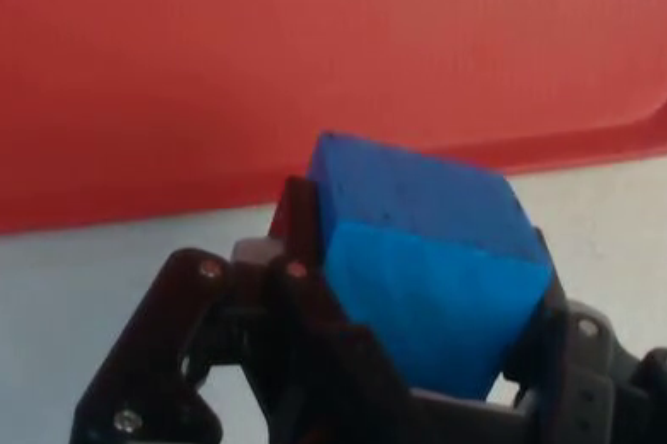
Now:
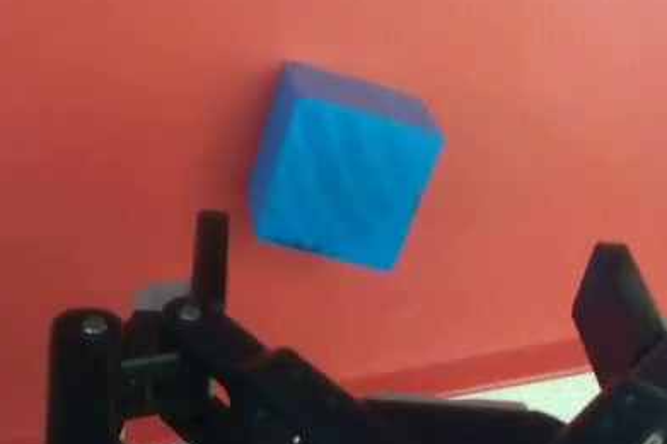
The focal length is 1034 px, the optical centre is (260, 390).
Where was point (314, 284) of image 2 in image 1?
[232, 42]
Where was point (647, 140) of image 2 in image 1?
out of view
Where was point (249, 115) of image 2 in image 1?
out of view
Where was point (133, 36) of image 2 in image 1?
out of view
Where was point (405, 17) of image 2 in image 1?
out of view
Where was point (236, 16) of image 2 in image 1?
out of view
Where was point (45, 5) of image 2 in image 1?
out of view
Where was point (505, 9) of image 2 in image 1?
out of view
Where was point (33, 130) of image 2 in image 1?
out of view
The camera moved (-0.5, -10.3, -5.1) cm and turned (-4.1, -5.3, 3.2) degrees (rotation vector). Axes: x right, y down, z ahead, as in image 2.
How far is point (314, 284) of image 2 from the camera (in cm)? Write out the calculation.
Same point in image 1: (232, 42)
Lens distortion: small
Corrected for the turn = (232, 42) rotated by (4.1, 5.3, -3.2) degrees = (306, -43)
Parallax in y = -43 − 284 = -327 px
Pixels from centre = -43 − 390 = -433 px
Depth = (focal length × move down − pixels from centre × move ahead) ÷ parallax = (1034 × (-10.3) − (-433) × (-5.1)) ÷ (-327) = (-10650.2 − 2208.3) ÷ (-327) = -12858.5 ÷ (-327) = 39.3 cm
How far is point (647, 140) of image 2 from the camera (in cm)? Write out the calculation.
Same point in image 1: out of view, so can't triangulate
Depth ≈ 37.0 cm
